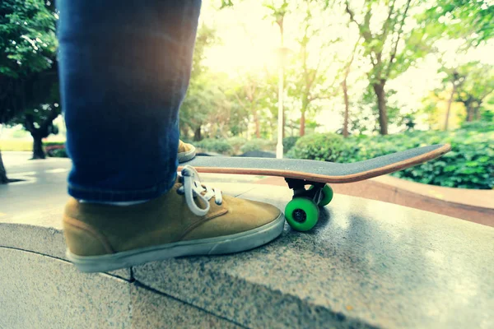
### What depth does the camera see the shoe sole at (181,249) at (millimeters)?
Approx. 366 millimeters

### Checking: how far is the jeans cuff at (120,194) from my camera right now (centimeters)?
Approx. 33.2 centimeters

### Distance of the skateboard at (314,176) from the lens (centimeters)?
Approx. 46.9 centimeters

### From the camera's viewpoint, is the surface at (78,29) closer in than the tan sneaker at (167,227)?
Yes

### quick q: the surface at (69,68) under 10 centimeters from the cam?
No

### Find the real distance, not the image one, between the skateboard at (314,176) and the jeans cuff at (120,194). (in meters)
Approx. 0.293 meters

